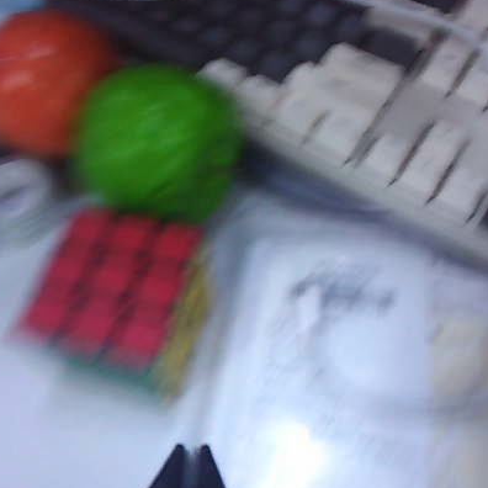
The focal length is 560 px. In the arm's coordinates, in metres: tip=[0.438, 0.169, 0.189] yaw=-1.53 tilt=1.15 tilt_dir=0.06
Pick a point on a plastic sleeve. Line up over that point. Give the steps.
Plastic sleeve: at (360, 350)
Where the gripper would land: below the image
Offset right in the image ≈ 0.054 m
Offset up in the image ≈ 0.077 m
Image right, in the arm's axes = (cos(yaw), sin(yaw)) = (cos(-1.53), sin(-1.53)) = (0.041, -0.999)
Image up, in the arm's axes = (-sin(yaw), cos(yaw)) = (0.999, 0.041)
Move = offset right × image right + offset up × image up = 0.054 × (0.041, -0.999) + 0.077 × (0.999, 0.041) = (0.079, -0.051) m
New position = tip + move = (0.438, 0.169) + (0.079, -0.051) = (0.517, 0.118) m
Length of the move = √(0.079² + (-0.051)²) = 0.094 m
Lined up already (within 0.02 m)? 0.094 ≥ 0.02, so no
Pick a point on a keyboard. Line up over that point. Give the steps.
Keyboard: at (422, 127)
Where the gripper would land: below the image
Offset right in the image ≈ 0.089 m
Offset up in the image ≈ 0.180 m
Image right, in the arm's axes = (cos(yaw), sin(yaw)) = (cos(-1.53), sin(-1.53)) = (0.041, -0.999)
Image up, in the arm's axes = (-sin(yaw), cos(yaw)) = (0.999, 0.041)
Move = offset right × image right + offset up × image up = 0.089 × (0.041, -0.999) + 0.180 × (0.999, 0.041) = (0.183, -0.082) m
New position = tip + move = (0.438, 0.169) + (0.183, -0.082) = (0.621, 0.087) m
Length of the move = √(0.183² + (-0.082)²) = 0.201 m
Lined up already (within 0.02 m)? 0.201 ≥ 0.02, so no
